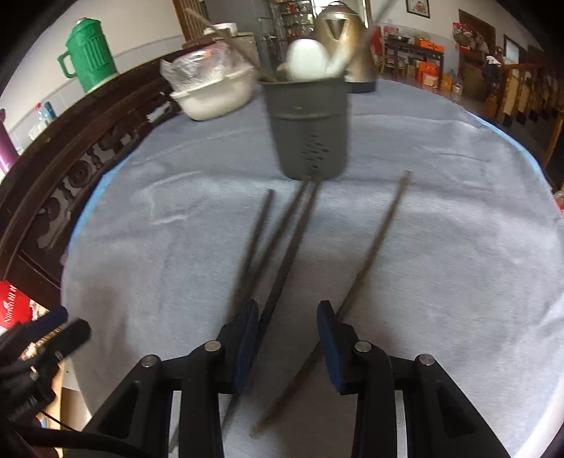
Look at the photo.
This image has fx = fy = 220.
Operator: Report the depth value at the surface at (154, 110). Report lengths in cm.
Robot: Approx. 42.6 centimetres
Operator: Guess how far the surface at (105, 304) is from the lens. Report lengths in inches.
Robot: Approx. 6.3 inches
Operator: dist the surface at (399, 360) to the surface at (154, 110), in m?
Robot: Approx. 0.689 metres
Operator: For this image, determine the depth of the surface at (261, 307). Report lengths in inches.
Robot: Approx. 5.5 inches
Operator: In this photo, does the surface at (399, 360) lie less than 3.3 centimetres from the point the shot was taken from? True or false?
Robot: False
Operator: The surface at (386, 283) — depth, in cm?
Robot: Approx. 13.5 centimetres
